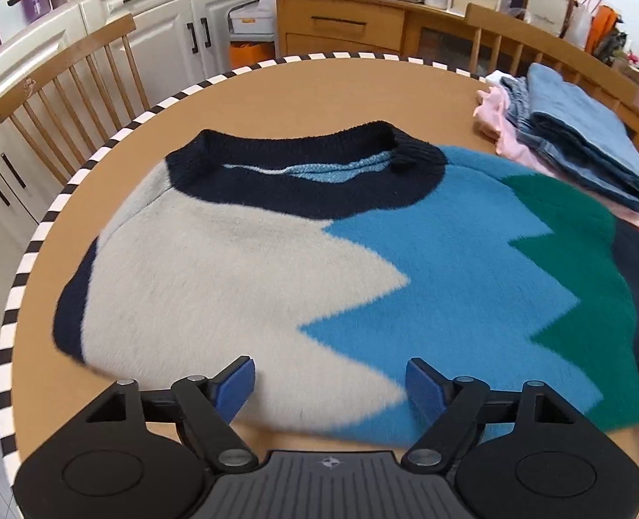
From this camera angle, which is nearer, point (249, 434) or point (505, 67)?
point (249, 434)

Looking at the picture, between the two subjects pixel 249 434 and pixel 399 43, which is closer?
pixel 249 434

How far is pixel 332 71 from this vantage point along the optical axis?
0.471 m

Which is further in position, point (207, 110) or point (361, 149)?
point (207, 110)

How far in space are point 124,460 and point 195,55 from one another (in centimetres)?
134.5

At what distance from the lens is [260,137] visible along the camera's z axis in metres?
0.357

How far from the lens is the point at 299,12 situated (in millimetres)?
801

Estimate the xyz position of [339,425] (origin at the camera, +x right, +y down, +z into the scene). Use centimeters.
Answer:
(0.9, 8.3, 14.7)

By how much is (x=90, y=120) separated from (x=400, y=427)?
1074 mm

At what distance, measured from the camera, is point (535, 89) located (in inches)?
11.72

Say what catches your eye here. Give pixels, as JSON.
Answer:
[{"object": "sweater", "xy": [328, 279]}]

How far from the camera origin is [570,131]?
10.55 inches

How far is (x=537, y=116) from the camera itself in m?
0.282

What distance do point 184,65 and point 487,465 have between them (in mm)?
1347

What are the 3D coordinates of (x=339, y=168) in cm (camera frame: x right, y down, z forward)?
(1.6, -7.5, 25.7)

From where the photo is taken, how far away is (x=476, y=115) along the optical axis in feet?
1.137

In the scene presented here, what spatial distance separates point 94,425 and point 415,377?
0.116 metres

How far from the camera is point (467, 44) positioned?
0.671 m
